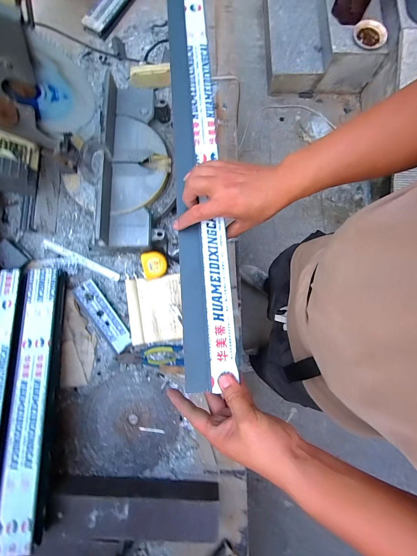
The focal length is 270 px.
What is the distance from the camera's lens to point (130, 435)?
0.69 meters

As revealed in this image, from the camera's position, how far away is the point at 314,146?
0.38 metres

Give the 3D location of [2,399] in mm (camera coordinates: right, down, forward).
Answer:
(-470, 278, 612)

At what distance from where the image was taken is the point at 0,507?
54.3 centimetres

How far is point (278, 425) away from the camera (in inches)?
13.18

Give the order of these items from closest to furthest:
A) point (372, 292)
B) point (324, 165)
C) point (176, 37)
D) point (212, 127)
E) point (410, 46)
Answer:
point (372, 292) < point (324, 165) < point (212, 127) < point (176, 37) < point (410, 46)

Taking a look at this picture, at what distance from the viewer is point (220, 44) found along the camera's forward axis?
2.934 feet

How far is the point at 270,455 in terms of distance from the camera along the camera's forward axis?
0.31 meters

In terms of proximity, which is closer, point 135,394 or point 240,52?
point 135,394

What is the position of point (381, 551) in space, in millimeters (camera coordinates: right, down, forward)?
(176, 278, 273)

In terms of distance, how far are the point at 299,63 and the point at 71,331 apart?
1.81 metres

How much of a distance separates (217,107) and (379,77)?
3.987ft

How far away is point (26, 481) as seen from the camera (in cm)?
55.4

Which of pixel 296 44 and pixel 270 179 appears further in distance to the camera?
pixel 296 44

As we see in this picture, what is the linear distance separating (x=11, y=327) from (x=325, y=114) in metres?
1.92

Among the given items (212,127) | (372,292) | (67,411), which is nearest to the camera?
(372,292)

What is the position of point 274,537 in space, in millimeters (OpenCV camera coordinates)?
(325, 1283, 1323)

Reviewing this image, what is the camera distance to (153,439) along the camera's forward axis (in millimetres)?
691

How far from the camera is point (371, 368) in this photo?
0.27 m

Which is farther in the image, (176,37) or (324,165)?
(176,37)

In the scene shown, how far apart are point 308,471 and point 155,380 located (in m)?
0.48

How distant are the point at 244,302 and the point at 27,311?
102.2 centimetres

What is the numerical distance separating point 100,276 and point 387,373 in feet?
2.31
